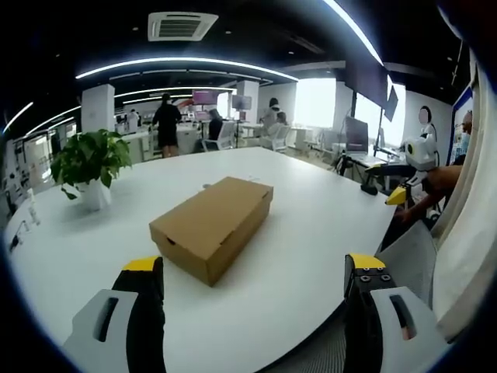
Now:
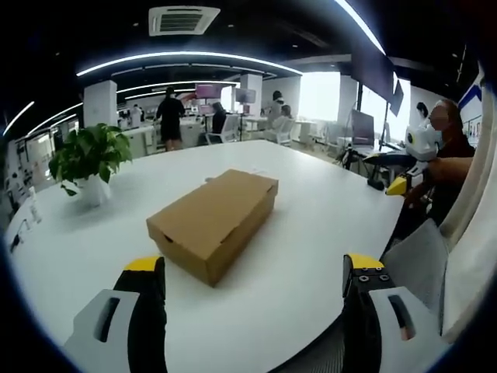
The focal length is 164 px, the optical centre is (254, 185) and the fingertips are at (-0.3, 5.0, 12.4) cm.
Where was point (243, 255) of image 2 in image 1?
[241, 256]
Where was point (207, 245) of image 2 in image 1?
[207, 246]
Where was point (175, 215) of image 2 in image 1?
[176, 220]
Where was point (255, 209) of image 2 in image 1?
[252, 214]
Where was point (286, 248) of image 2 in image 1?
[281, 250]
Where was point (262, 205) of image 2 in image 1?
[258, 210]
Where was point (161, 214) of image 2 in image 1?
[163, 218]
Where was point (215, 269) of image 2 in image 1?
[215, 269]
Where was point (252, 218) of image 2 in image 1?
[249, 222]
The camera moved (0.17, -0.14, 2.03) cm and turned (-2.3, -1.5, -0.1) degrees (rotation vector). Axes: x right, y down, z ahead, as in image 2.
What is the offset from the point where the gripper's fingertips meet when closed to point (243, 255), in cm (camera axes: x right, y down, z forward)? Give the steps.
Match in image 1: (241, 256)
Lens distortion: small
With the camera's turn undone = (241, 256) rotated by (2.3, 1.5, 0.1) degrees = (245, 248)
Disparity in y = 248 − 255 = -7 px, too small to triangulate
Depth by eye ≈ 31.7 cm
Right of the camera ≈ -2.3 cm
Down from the camera ≈ 14.4 cm
Offset = (right, down, depth) − fingertips = (-2.3, 14.4, 31.7) − (-0.3, 5.0, 12.4) = (-2.0, 9.4, 19.3) cm
If I closed now, would that point be between the fingertips? no
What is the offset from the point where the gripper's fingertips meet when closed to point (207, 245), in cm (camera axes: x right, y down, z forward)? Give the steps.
Match in image 1: (207, 246)
Lens distortion: small
With the camera's turn undone = (207, 246) rotated by (2.3, 1.5, 0.1) degrees = (212, 238)
Disparity in y = 238 − 245 = -7 px, too small to triangulate
Depth by eye ≈ 22.4 cm
Right of the camera ≈ -7.0 cm
Down from the camera ≈ 8.8 cm
Offset = (right, down, depth) − fingertips = (-7.0, 8.8, 22.4) − (-0.3, 5.0, 12.4) = (-6.7, 3.8, 10.0) cm
If I closed now, would that point be between the fingertips? no
